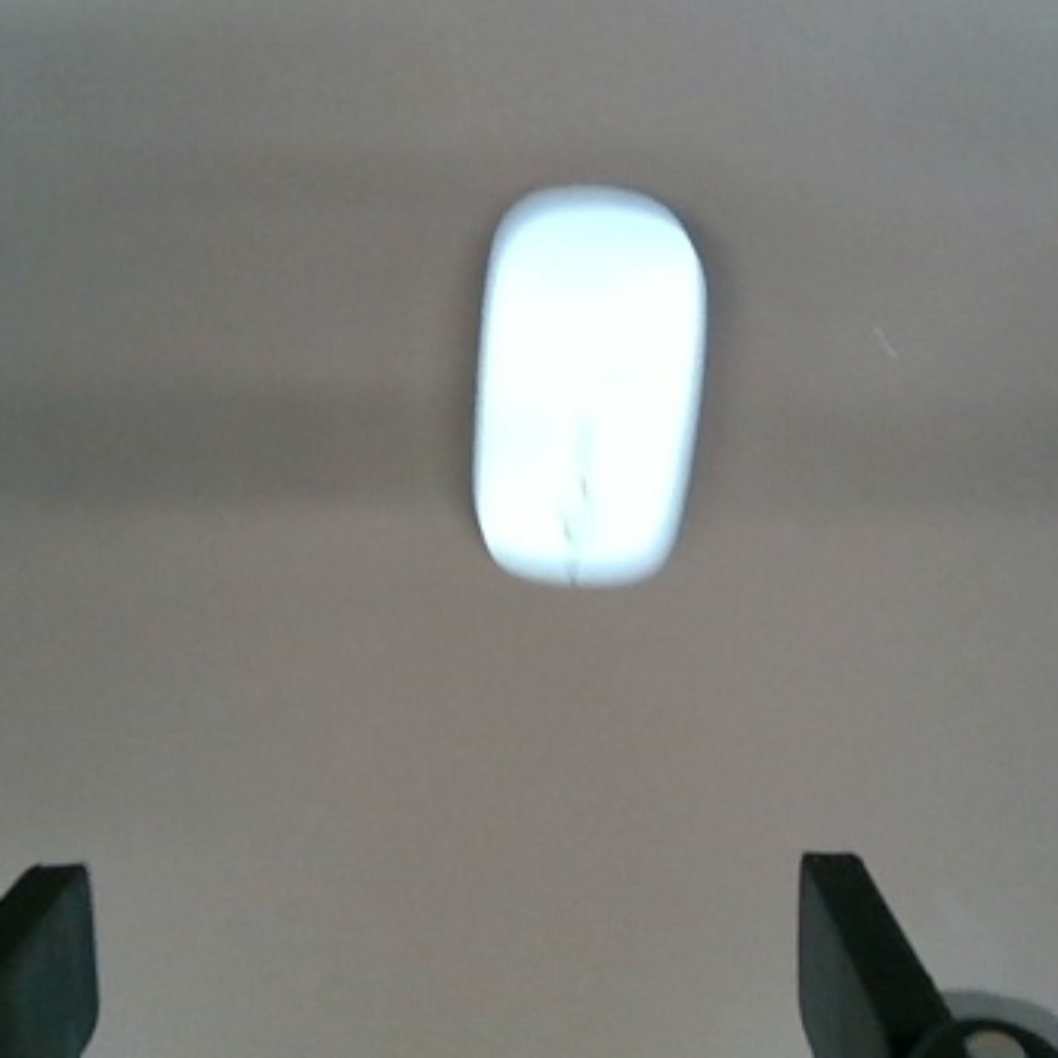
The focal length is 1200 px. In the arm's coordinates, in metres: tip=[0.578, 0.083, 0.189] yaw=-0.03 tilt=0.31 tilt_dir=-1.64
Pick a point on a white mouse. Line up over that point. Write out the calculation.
White mouse: at (590, 356)
Going straight down, the gripper lands at: (496, 394)
Offset right in the image ≈ 0.026 m
Offset up in the image ≈ 0.011 m
Image right, in the arm's axes = (cos(yaw), sin(yaw)) = (cos(-0.03), sin(-0.03)) = (1.000, -0.030)
Image up, in the arm's axes = (-sin(yaw), cos(yaw)) = (0.030, 1.000)
Move = offset right × image right + offset up × image up = 0.026 × (1.000, -0.030) + 0.011 × (0.030, 1.000) = (0.026, 0.010) m
Goal = tip + move = (0.578, 0.083) + (0.026, 0.010) = (0.604, 0.093) m
Distance to move = √(0.026² + 0.010²) = 0.028 m
Already lined up (within 0.02 m)? 0.028 ≥ 0.02, so no
